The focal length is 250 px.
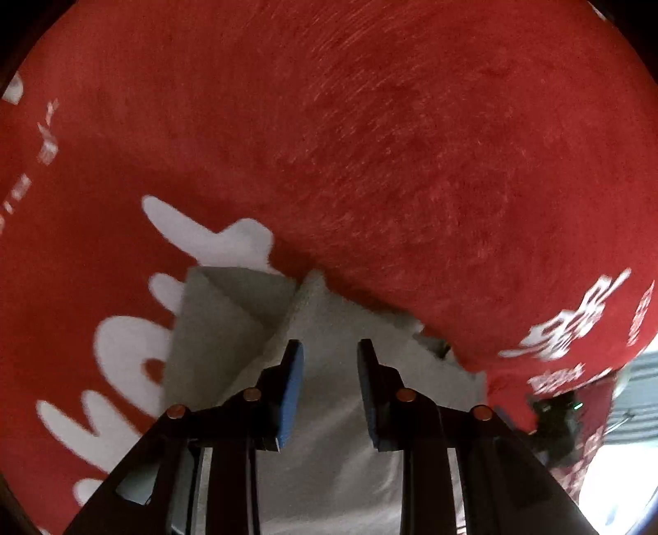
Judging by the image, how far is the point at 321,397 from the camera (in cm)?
18.6

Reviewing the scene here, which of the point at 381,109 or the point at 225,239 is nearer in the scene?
the point at 381,109

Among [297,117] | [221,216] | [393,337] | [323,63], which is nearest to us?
[323,63]

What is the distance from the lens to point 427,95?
0.277ft

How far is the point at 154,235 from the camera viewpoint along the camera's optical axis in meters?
0.159

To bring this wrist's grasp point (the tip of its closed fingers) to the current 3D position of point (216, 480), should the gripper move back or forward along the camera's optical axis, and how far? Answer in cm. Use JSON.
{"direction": "back", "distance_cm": 8.5}

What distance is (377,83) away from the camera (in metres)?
0.084

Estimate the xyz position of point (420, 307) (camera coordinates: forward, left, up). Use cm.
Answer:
(21.7, -8.0, -2.4)

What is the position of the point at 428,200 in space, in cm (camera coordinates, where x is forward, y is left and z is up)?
(12.4, -5.2, 4.3)

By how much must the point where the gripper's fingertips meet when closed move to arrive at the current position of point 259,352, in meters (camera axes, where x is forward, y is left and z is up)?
(0.036, 0.049, -0.015)

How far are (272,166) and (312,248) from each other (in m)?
0.071

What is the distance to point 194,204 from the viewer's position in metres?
0.168

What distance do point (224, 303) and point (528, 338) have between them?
0.300 meters

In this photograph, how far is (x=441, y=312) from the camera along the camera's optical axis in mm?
218

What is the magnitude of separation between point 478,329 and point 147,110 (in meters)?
0.329

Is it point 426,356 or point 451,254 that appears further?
point 426,356

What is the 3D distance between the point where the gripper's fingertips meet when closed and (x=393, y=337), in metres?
0.113

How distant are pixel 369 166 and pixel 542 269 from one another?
0.152 metres

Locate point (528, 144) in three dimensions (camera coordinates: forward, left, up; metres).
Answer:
(0.088, -0.103, 0.071)

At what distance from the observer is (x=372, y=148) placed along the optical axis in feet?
0.354

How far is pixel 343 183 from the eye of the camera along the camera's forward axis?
128mm

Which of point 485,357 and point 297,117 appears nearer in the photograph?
point 297,117

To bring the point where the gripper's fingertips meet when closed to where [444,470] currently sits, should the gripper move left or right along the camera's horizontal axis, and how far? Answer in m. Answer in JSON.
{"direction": "right", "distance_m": 0.031}

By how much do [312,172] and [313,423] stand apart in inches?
6.97

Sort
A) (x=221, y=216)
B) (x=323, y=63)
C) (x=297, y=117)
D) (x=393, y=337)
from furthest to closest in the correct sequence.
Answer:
1. (x=393, y=337)
2. (x=221, y=216)
3. (x=297, y=117)
4. (x=323, y=63)

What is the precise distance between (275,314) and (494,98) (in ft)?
0.631

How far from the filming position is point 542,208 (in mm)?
112
